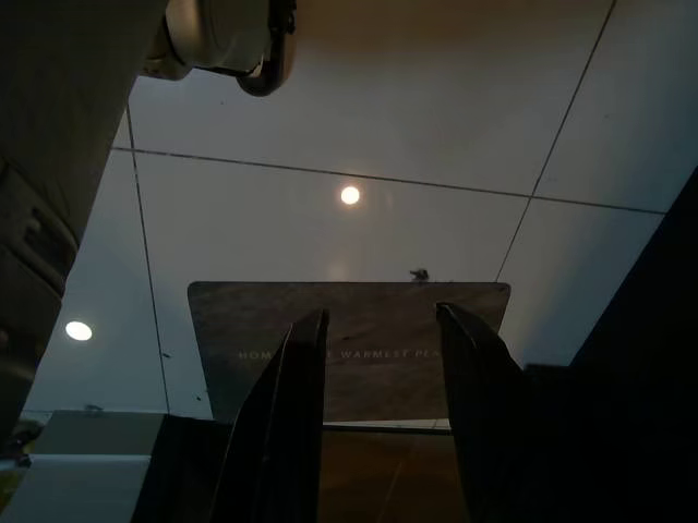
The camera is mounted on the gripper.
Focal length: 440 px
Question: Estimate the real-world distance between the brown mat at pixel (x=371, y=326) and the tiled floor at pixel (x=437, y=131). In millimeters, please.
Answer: about 375 mm

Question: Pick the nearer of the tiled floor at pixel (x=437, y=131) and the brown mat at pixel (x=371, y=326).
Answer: the tiled floor

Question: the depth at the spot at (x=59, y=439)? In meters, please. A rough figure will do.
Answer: about 0.87 m

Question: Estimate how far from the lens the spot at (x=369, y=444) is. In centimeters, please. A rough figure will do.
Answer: about 100 cm

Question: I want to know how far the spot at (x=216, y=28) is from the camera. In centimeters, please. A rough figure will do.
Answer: about 26 cm

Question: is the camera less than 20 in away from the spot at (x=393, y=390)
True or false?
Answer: false

